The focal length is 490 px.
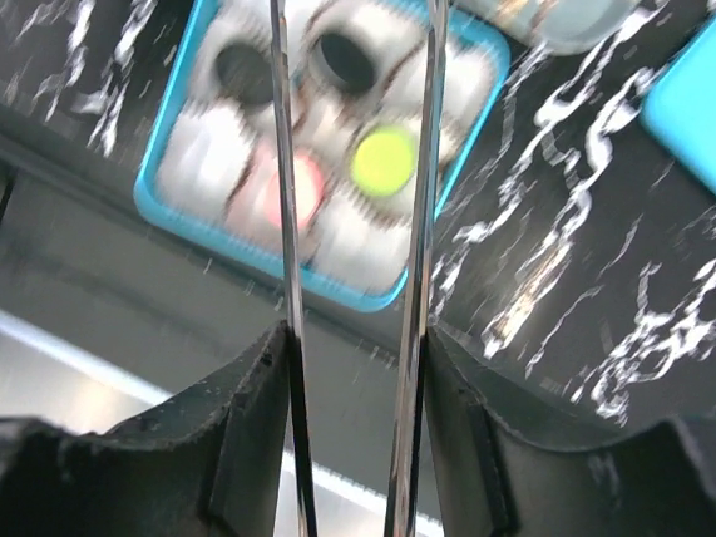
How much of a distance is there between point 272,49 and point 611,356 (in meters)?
0.345

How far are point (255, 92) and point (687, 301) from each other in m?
0.363

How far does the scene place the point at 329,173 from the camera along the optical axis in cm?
34.0

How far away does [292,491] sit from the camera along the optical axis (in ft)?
1.403

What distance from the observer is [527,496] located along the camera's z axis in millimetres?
55

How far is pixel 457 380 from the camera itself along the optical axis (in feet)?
0.326

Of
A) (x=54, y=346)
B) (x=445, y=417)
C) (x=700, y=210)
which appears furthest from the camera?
(x=54, y=346)

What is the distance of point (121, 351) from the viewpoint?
0.397 metres

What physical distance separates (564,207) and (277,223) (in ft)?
0.697

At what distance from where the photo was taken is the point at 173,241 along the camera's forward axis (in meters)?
0.378

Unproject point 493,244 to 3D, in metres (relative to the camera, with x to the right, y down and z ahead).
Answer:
(0.103, -0.019, 0.372)

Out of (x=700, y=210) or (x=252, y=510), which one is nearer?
(x=252, y=510)

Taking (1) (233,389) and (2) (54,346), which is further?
(2) (54,346)

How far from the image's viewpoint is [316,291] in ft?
1.175

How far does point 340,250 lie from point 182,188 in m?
0.119

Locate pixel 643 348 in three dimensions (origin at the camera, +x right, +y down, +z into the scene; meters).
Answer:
(0.231, 0.064, 0.390)

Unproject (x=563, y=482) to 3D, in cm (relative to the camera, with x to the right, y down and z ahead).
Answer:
(2.0, 2.1, 4.7)

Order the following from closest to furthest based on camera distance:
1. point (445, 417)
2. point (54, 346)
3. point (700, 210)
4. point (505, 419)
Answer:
point (505, 419)
point (445, 417)
point (700, 210)
point (54, 346)

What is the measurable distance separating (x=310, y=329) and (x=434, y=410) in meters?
0.278

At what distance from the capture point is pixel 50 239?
1.234 feet

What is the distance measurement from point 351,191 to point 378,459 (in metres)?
0.231

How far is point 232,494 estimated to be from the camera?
7.8 centimetres

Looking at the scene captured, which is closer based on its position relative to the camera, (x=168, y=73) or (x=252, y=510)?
(x=252, y=510)
